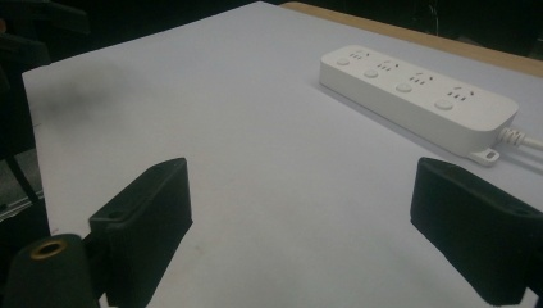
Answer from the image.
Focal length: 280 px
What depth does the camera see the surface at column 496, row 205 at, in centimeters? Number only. 6.7
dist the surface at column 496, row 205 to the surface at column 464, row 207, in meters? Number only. 0.009
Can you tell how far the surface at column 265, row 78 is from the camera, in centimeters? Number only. 38.0
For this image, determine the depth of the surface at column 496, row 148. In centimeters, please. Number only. 25.0
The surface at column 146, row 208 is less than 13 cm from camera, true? yes
